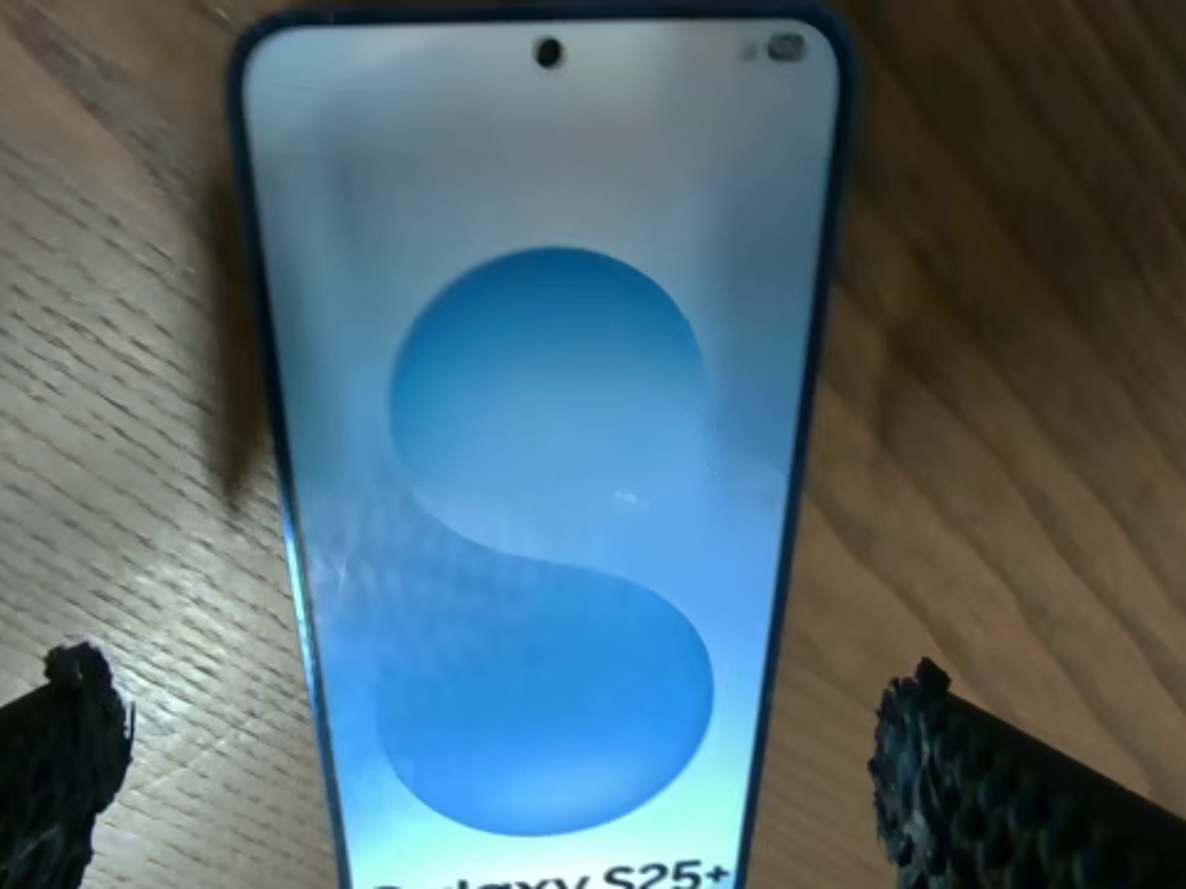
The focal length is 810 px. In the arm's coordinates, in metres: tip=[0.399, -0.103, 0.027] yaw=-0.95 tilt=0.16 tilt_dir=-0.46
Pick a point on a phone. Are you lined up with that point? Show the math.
Phone: at (537, 176)
Spot straight below the gripper: (463, 598)
Offset right in the image ≈ 0.011 m
Offset up in the image ≈ 0.061 m
Image right, in the arm's axes = (cos(yaw), sin(yaw)) = (cos(-0.95), sin(-0.95)) = (0.582, -0.813)
Image up, in the arm's axes = (-sin(yaw), cos(yaw)) = (0.813, 0.582)
Move = offset right · image right + offset up · image up = 0.011 · (0.582, -0.813) + 0.061 · (0.813, 0.582) = (0.056, 0.027) m
Target = tip + move = (0.399, -0.103) + (0.056, 0.027) = (0.455, -0.076) m
Length of the move = √(0.056² + 0.027²) = 0.062 m
Lined up (within 0.02 m)? 0.062 ≥ 0.02, so no
